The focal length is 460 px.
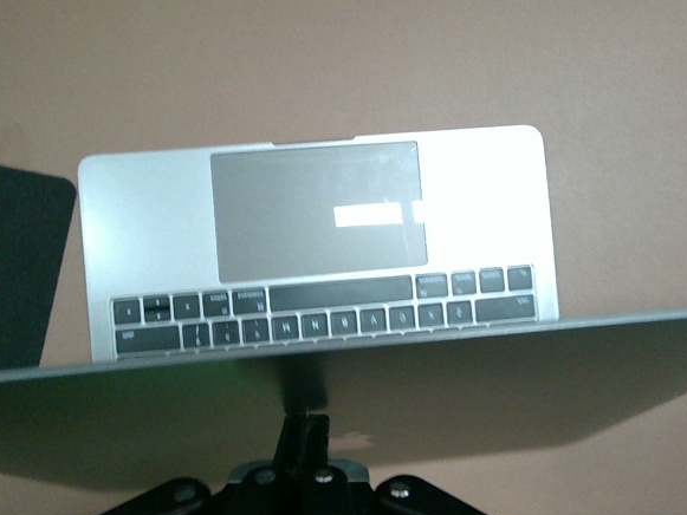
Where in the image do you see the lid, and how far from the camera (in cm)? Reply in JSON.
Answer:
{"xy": [486, 383], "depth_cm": 18.0}

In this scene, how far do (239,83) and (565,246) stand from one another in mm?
245

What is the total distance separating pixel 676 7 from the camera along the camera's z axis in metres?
0.33

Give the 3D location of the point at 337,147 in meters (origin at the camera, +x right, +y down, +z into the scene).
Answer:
(-0.004, -0.073, 0.304)

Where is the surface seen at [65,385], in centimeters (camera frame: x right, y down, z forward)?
(-8.0, 3.7, 12.8)

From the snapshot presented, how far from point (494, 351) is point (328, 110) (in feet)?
0.71

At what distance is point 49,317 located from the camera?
290 mm

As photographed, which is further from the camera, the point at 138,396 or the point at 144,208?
the point at 144,208

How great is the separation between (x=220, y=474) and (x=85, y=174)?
0.693 ft

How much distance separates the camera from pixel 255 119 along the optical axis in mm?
306

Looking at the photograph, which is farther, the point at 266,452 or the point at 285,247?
the point at 285,247

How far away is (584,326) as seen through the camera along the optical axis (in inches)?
5.04

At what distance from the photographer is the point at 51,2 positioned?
0.30 metres

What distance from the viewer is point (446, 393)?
7.36 inches

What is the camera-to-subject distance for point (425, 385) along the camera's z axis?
6.71 inches

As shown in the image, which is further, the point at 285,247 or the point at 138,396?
the point at 285,247

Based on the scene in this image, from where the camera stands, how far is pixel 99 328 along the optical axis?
0.29 meters

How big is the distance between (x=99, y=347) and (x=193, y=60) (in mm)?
198
